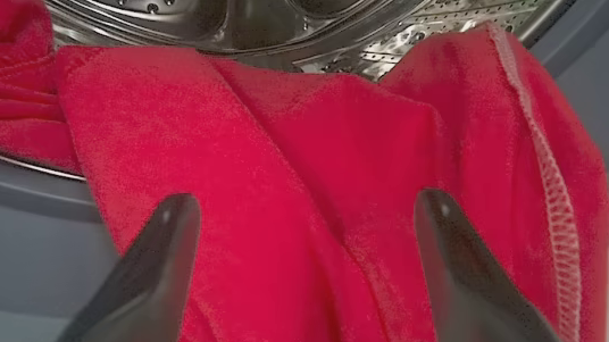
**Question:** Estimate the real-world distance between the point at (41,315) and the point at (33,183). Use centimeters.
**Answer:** Roughly 5.8 cm

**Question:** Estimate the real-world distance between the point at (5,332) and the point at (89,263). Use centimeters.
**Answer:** Roughly 3.5 cm

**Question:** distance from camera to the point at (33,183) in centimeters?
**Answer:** Roughly 21.8 cm

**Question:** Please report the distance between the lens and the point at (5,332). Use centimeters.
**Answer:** Roughly 17.5 cm

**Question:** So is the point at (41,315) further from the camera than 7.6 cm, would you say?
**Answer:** Yep

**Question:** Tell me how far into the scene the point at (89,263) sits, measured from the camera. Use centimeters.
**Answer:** Roughly 20.2 cm

